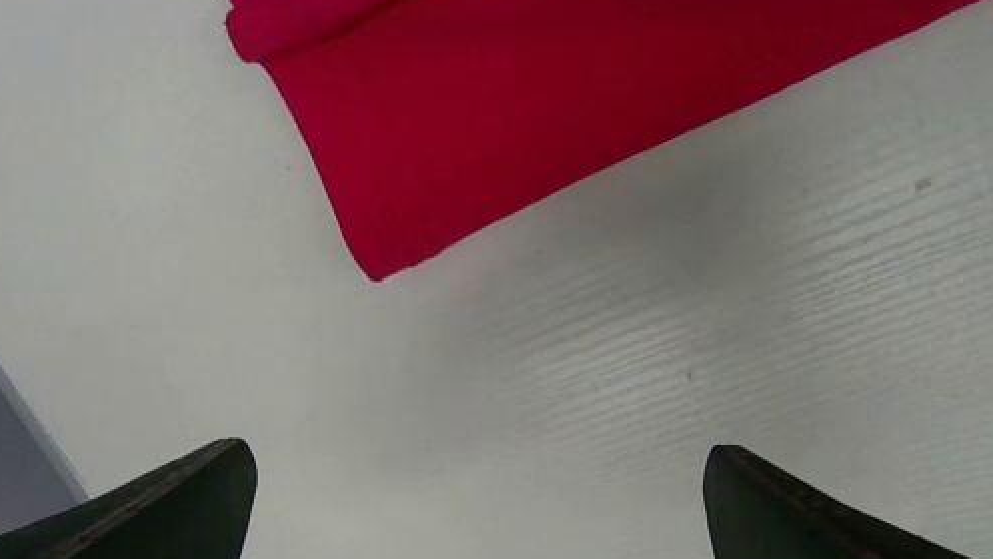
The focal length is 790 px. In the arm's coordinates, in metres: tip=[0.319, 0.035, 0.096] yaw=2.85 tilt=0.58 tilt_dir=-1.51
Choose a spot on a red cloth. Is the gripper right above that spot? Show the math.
Red cloth: at (477, 41)
Spot straight below the gripper: (551, 333)
Offset right in the image ≈ -0.018 m
Offset up in the image ≈ 0.077 m
Image right, in the arm's axes = (cos(yaw), sin(yaw)) = (cos(2.85), sin(2.85)) = (-0.958, 0.287)
Image up, in the arm's axes = (-sin(yaw), cos(yaw)) = (-0.287, -0.958)
Move = offset right × image right + offset up × image up = -0.018 × (-0.958, 0.287) + 0.077 × (-0.287, -0.958) = (-0.005, -0.079) m
Target = tip + move = (0.319, 0.035) + (-0.005, -0.079) = (0.314, -0.044) m
Length of the move = √((-0.005)² + (-0.079)²) = 0.079 m
Lined up (within 0.02 m)? 0.079 ≥ 0.02, so no
